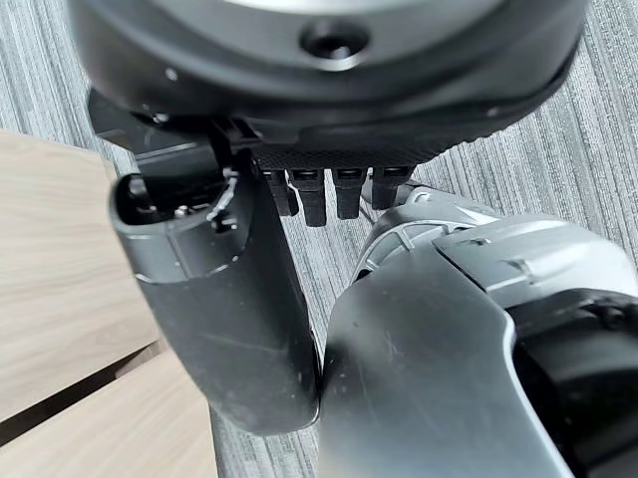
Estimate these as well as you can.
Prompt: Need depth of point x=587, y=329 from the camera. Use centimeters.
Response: About 6.9 centimeters

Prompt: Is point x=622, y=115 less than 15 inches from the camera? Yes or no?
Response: No

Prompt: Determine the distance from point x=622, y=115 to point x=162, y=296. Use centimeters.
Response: About 81.4 centimeters

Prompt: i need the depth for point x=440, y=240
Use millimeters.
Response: About 123 millimeters

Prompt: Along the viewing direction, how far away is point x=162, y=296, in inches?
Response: About 2.4 inches

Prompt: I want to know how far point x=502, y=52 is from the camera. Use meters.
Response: About 0.048 meters

